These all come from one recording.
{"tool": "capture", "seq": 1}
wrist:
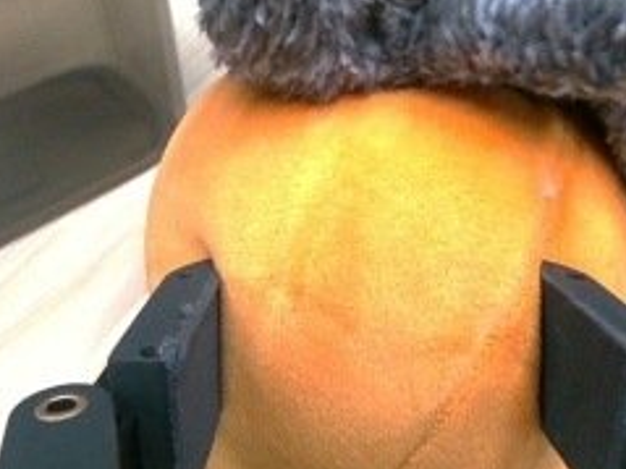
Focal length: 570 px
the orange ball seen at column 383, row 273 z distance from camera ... 9.7 cm
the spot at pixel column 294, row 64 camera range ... 9.2 cm
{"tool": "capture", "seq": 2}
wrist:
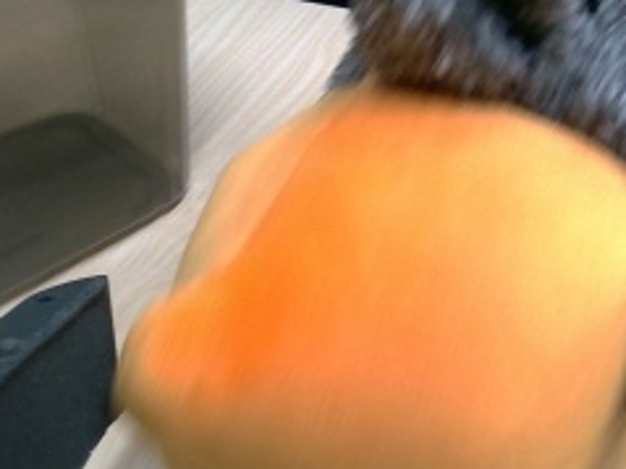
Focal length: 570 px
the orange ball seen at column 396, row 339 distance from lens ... 8.0 cm
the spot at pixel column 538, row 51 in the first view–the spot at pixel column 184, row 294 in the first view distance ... 7.2 cm
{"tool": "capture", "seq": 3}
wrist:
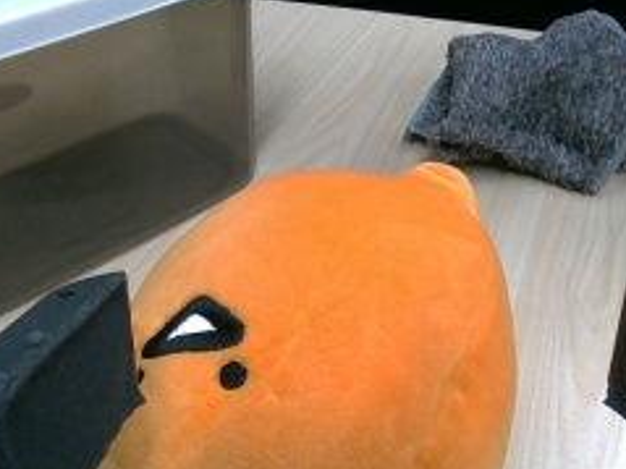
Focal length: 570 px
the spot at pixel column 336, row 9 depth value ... 54.5 cm
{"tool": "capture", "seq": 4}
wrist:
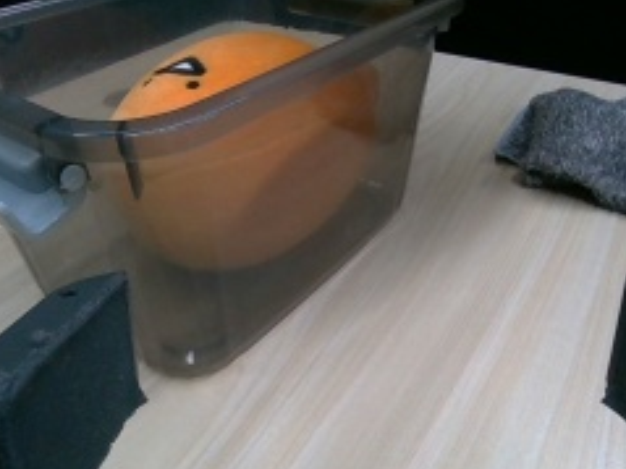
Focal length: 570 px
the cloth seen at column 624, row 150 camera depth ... 36.5 cm
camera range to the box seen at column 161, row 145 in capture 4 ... 17.2 cm
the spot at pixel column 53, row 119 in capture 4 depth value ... 17.1 cm
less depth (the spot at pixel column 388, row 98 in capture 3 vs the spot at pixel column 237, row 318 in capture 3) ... the spot at pixel column 237, row 318 in capture 3
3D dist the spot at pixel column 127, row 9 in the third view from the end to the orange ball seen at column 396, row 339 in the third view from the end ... 17.3 cm
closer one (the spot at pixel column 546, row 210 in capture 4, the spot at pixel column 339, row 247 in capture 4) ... the spot at pixel column 339, row 247 in capture 4
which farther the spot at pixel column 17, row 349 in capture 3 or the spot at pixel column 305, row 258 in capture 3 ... the spot at pixel column 305, row 258 in capture 3
